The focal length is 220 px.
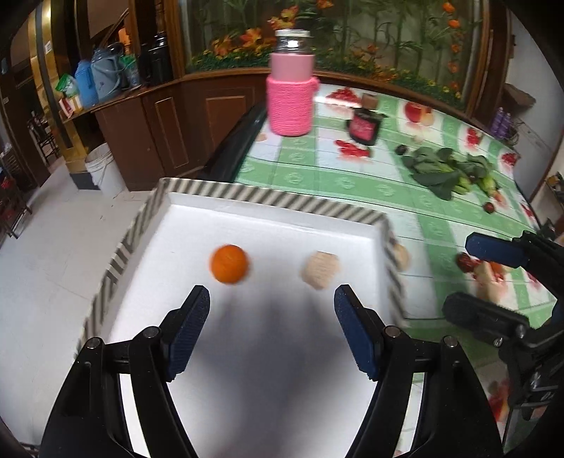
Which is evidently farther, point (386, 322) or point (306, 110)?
point (306, 110)

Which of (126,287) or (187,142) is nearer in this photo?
(126,287)

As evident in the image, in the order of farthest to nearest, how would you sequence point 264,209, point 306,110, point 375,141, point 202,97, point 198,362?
point 202,97 > point 375,141 > point 306,110 > point 264,209 > point 198,362

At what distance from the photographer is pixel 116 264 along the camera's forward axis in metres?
0.137

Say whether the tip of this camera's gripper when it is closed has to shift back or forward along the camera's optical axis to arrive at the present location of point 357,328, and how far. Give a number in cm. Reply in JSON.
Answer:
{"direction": "back", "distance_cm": 5.0}

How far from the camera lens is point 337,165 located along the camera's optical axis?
0.294 meters

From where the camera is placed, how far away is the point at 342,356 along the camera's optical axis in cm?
13.8

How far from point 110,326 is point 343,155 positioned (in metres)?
0.361

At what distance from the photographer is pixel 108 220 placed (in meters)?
1.238

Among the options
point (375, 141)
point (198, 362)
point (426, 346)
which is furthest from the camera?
point (375, 141)

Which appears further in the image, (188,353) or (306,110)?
(306,110)

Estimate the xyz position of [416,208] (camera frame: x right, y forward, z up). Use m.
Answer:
(0.195, 0.243, 0.031)

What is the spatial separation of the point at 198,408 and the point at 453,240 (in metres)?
0.327

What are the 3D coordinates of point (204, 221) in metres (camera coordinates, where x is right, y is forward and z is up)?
(-0.066, 0.207, 0.010)

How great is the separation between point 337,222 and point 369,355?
14.7 centimetres

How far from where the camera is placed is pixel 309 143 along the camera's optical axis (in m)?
0.332

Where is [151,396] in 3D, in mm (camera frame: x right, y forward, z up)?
(-34, 42, -47)

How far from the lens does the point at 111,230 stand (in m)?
1.181

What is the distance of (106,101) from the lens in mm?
830

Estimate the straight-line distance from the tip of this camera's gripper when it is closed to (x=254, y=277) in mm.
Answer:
48

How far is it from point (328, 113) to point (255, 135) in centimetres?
19.4

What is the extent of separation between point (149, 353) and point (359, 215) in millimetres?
191

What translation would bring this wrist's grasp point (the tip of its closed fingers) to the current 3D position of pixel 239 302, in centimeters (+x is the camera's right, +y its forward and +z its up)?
(-2.5, 3.2, -2.1)

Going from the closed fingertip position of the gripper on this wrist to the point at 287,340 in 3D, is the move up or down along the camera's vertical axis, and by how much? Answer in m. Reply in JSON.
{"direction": "down", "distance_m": 0.046}

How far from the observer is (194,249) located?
187mm

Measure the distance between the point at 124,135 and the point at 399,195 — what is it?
1.451 metres

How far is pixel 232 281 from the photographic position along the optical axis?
6.36 inches
